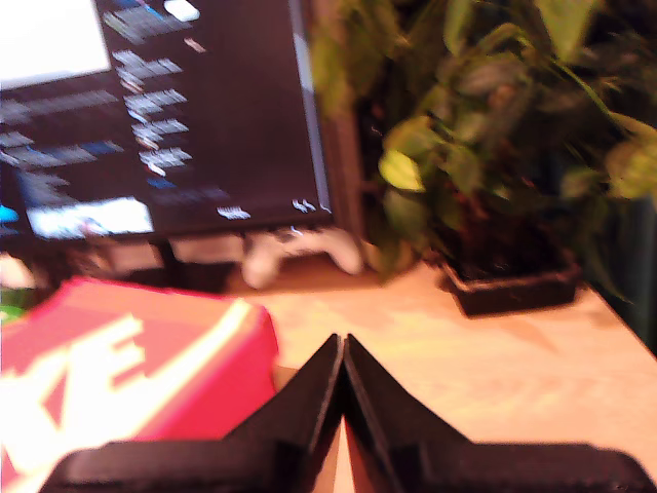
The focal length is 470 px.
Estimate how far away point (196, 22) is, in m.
0.445
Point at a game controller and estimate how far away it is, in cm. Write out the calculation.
Pixel: (299, 252)
Edge pixels: (241, 263), (357, 246)
Size in pixels = √((357 − 241)² + (263 − 246)²) = 117 px
True size ≈ 16.3 cm
Depth = focal length × true size / size in pixels = 470 × 16.3 / 117 = 65.5 cm
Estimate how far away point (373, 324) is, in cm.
51.3
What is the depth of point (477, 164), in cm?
41.3
